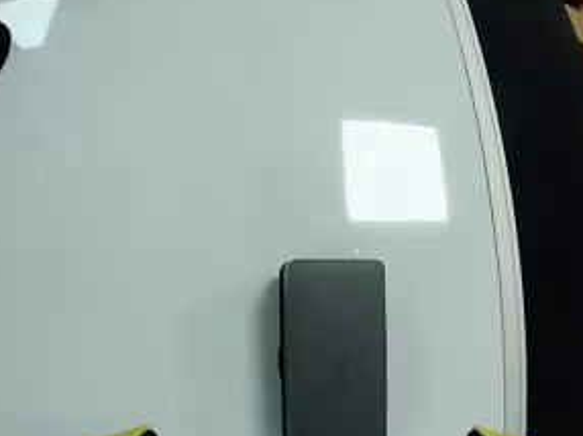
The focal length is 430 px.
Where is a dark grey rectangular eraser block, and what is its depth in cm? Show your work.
Pixel: (333, 300)
Opposite edges: (281, 372), (383, 371)
Apparent size = sqrt((383 - 281)^2 + (372 - 371)^2) = 102 px
Real size ≈ 4.6 cm
Distance = focal length * real size / apparent size = 430 * 4.6 / 102 = 19.4 cm
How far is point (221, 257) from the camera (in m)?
0.232
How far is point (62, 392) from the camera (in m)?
0.214
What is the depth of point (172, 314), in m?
0.226
